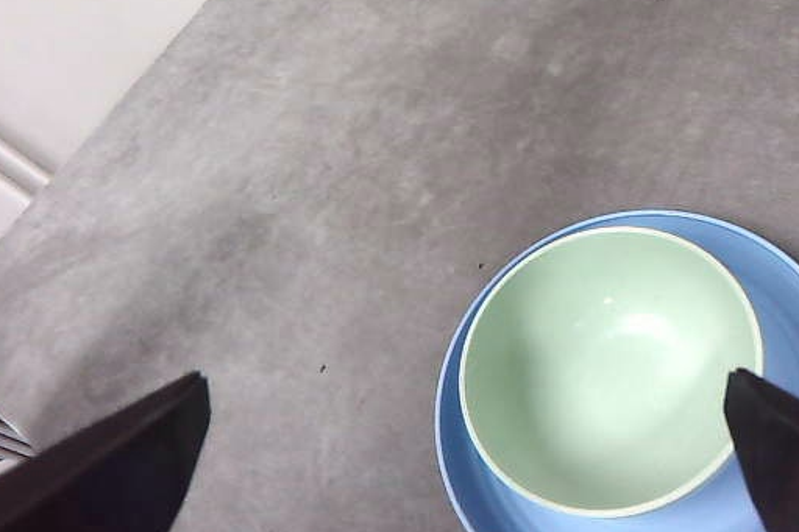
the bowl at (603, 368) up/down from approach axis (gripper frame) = down 132 mm
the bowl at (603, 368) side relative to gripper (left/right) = right
